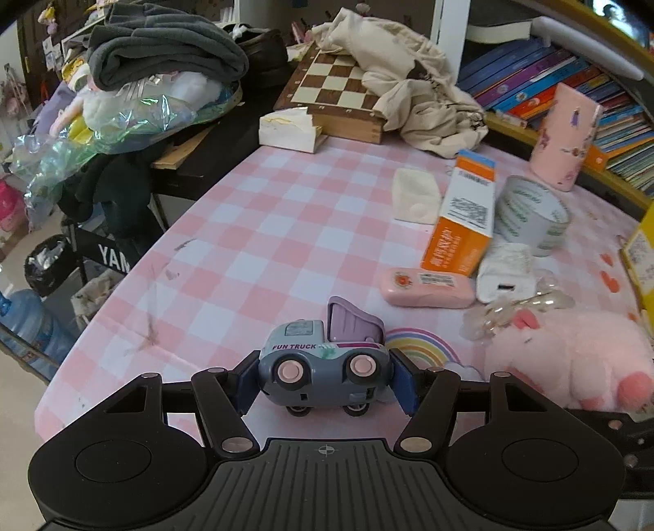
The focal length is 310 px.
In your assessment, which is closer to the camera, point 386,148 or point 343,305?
point 343,305

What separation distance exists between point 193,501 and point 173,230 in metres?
0.254

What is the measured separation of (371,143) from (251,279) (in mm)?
270

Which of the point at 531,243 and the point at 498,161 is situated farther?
the point at 498,161

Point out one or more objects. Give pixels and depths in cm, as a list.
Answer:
- pink checked tablecloth (254, 229): 25.4 cm
- pig (572, 360): 11.0 cm

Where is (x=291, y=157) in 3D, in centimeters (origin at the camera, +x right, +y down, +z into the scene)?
(-4.4, -14.9, 34.0)

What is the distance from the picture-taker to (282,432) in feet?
0.494

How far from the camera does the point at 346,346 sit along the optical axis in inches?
4.80

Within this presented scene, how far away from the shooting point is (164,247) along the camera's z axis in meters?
0.236

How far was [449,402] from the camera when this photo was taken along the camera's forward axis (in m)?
0.077

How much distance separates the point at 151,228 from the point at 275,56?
0.997 feet

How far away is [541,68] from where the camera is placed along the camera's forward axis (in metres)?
0.345

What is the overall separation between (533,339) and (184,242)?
26.1 centimetres

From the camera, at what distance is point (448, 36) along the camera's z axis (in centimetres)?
32.4

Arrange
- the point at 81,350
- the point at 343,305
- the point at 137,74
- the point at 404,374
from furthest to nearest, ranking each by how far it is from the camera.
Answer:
the point at 137,74 > the point at 81,350 > the point at 343,305 > the point at 404,374

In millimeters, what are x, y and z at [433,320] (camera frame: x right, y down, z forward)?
(72, 26, 202)

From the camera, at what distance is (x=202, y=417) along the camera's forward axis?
7.0 cm

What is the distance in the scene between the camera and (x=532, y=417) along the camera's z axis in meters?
0.061
